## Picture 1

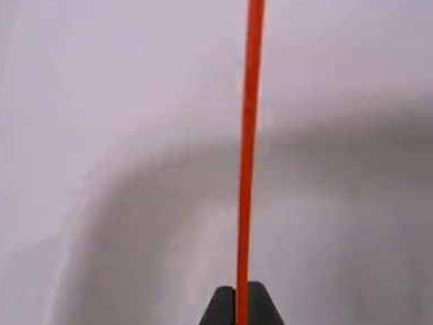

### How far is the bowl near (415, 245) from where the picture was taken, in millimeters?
133 mm

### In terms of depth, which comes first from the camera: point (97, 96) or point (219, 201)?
Point (219, 201)

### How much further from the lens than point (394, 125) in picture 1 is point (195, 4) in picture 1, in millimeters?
82 mm

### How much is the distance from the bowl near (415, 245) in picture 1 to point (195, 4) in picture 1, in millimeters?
136 mm

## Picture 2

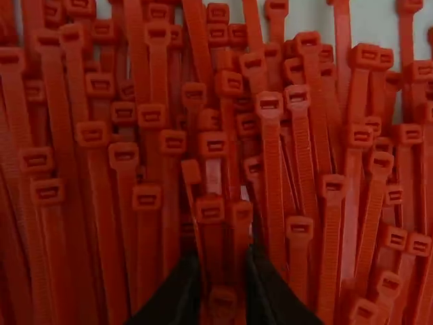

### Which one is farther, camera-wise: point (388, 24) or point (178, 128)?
Point (388, 24)

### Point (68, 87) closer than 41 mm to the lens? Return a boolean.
False

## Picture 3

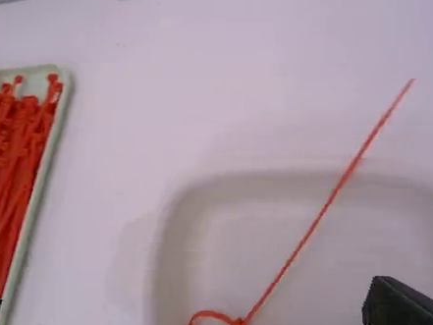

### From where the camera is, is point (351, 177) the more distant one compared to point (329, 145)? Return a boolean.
False

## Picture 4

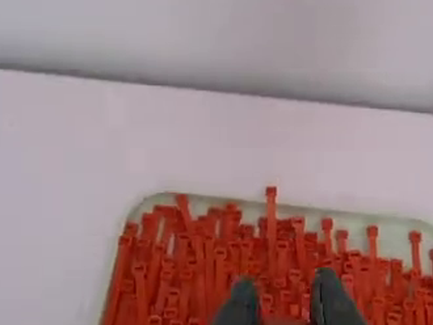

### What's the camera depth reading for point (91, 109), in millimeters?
484 mm

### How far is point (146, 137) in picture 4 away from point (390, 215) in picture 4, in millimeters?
222 mm

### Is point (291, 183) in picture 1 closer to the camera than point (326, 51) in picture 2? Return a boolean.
False

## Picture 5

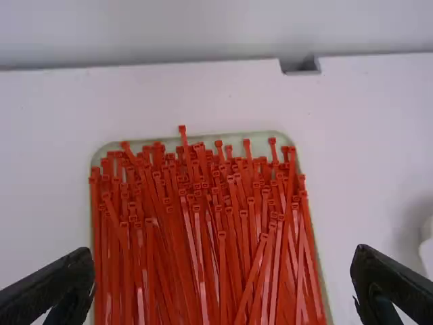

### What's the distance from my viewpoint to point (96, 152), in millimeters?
322 mm

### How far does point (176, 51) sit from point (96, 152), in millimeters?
187 mm

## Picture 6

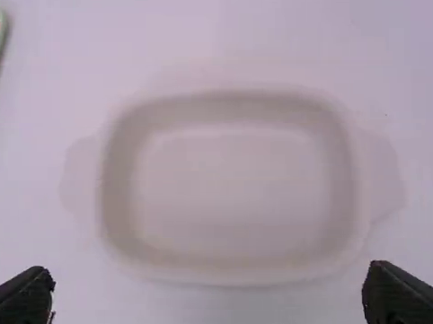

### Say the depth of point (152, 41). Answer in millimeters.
337 mm

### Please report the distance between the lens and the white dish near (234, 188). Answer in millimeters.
280 mm

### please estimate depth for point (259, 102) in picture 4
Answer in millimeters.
490 mm

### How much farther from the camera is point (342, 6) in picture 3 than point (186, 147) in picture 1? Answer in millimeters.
201 mm

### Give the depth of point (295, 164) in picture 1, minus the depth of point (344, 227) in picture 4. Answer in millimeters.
-277 mm

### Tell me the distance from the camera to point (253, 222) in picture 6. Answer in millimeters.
269 mm

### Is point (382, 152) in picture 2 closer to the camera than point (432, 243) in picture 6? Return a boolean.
True

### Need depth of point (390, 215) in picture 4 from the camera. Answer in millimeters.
415 mm

